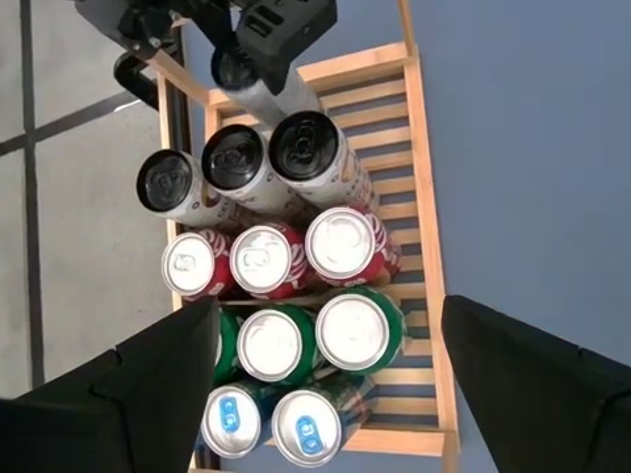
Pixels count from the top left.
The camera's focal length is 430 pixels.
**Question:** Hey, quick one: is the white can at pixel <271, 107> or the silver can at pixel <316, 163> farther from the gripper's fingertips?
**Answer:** white can

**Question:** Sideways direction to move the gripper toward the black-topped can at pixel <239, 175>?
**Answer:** left

